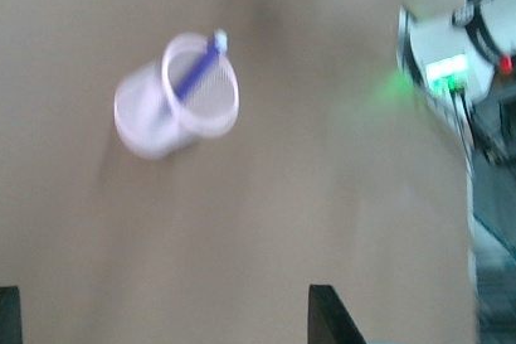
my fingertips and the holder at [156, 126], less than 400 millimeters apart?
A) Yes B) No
A
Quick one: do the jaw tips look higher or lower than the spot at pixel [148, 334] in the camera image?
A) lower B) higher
B
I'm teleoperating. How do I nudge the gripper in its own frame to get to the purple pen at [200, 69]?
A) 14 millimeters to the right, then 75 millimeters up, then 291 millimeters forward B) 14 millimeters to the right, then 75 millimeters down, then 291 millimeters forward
A
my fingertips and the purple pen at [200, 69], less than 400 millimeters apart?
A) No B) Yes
B
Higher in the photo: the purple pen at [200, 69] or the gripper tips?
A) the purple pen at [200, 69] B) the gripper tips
A
